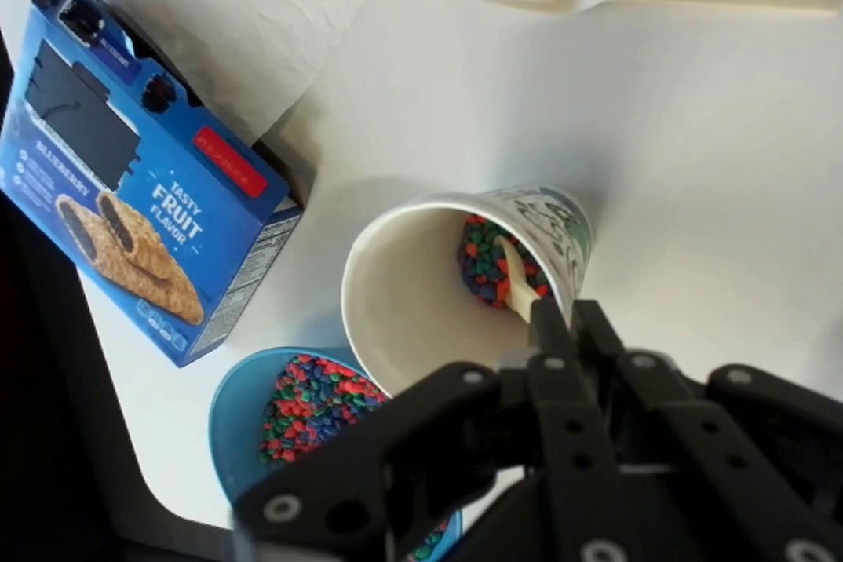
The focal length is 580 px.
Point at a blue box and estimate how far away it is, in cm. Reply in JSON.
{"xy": [140, 184], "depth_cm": 35.7}
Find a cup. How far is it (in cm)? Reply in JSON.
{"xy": [418, 323], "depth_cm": 25.2}
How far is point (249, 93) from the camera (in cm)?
34.7
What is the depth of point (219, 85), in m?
0.352
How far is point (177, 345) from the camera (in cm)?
39.3
